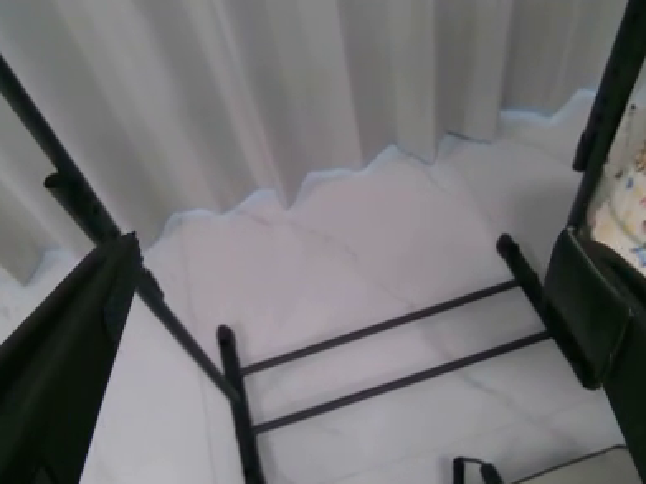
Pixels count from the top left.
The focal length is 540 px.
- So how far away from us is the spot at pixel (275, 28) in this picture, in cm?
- 117cm.
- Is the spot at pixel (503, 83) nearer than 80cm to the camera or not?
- Nope.
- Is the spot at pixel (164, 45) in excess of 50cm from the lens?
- Yep.
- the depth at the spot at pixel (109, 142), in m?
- 1.26m.
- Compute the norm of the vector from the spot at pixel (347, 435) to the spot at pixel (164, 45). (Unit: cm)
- 90cm.
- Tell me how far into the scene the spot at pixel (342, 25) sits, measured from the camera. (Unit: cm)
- 119cm.
